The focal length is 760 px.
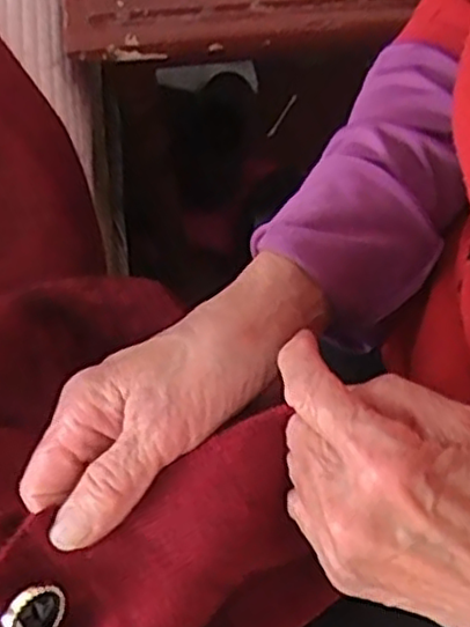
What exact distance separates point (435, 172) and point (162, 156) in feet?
1.82

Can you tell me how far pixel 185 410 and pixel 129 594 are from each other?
0.07 m

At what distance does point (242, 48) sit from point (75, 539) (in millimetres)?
357

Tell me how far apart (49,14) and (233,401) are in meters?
0.38

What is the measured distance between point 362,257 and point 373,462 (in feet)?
0.37

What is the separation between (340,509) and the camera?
240 mm

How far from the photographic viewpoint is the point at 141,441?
0.912 feet

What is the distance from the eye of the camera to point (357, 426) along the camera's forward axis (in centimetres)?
24.0

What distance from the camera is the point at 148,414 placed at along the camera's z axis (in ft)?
0.91

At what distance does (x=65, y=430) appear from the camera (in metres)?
0.29

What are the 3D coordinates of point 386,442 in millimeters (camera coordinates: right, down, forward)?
(46, 40, 232)

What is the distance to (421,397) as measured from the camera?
0.26 m

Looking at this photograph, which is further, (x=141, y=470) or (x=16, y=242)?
(x=16, y=242)

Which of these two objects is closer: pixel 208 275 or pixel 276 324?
pixel 276 324

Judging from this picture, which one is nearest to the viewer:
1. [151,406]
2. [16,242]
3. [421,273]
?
[151,406]

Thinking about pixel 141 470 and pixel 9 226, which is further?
pixel 9 226

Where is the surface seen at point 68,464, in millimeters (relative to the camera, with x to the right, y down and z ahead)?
(-63, 57, 293)

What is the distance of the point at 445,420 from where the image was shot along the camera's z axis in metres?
0.25

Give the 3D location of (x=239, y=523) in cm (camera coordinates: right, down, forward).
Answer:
(0.2, 8.0, 29.0)

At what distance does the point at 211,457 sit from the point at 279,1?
1.156 feet

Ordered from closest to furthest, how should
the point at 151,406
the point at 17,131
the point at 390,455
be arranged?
the point at 390,455
the point at 151,406
the point at 17,131

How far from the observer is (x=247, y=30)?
1.682 ft

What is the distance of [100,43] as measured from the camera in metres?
0.51
